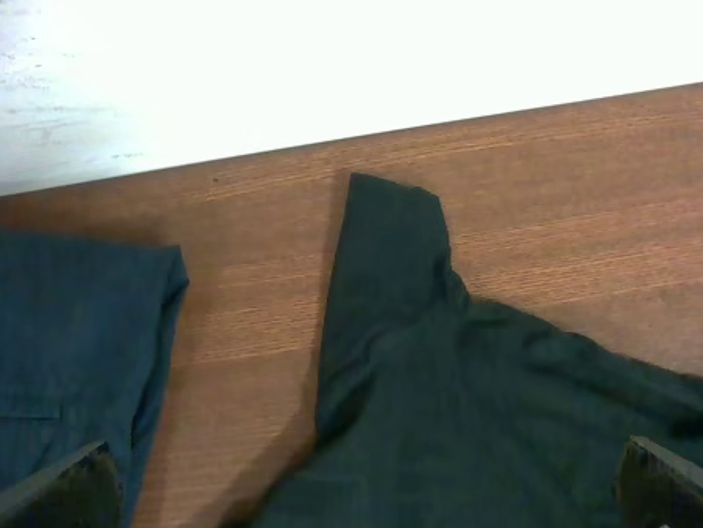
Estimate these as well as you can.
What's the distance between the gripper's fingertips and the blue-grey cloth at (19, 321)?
31.3 cm
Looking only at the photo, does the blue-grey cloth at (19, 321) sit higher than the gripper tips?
yes
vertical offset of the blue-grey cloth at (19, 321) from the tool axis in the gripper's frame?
8.8 cm down
